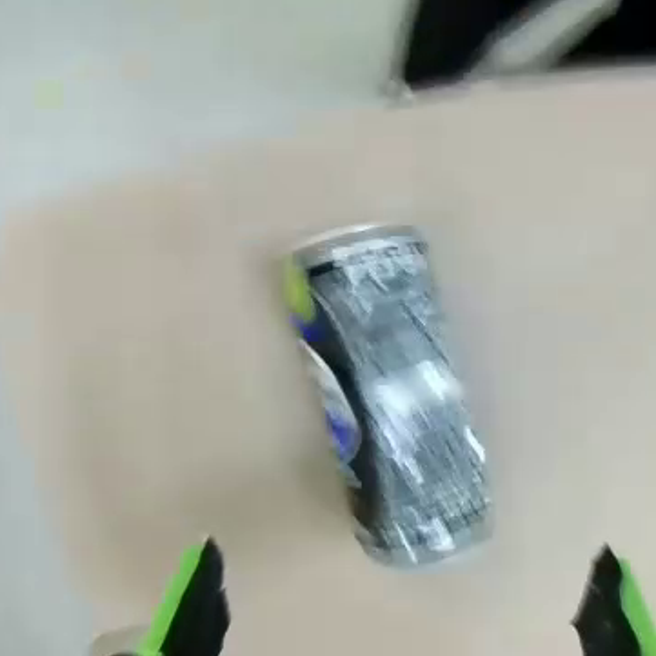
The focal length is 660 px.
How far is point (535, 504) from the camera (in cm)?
28.5
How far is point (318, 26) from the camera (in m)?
0.876
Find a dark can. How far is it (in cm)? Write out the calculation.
Pixel: (387, 391)
Opposite edges: (344, 230), (438, 560)
Apparent size = √((438 − 344)² + (560 − 230)²) = 343 px
True size ≈ 11.8 cm
Distance = focal length × true size ÷ apparent size = 660 × 11.8 ÷ 343 = 22.7 cm
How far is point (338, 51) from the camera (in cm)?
88.9
